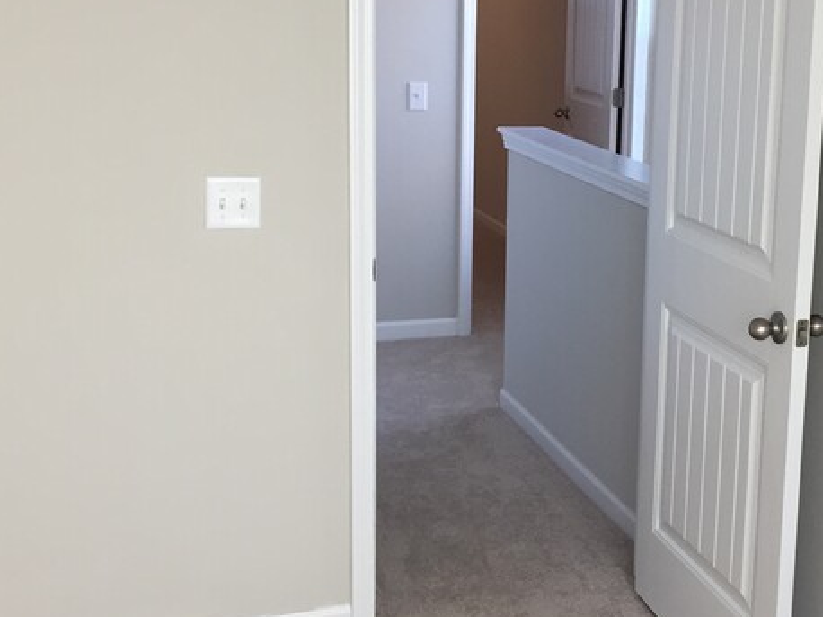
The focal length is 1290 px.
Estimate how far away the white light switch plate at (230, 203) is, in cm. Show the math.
Edge pixels: (205, 203), (261, 203)
Real size ≈ 12.5 cm
Size in the image = 261 - 205 = 56 px
Distance = focal length · real size / size in the image = 1290 · 12.5 / 56 = 287.9 cm
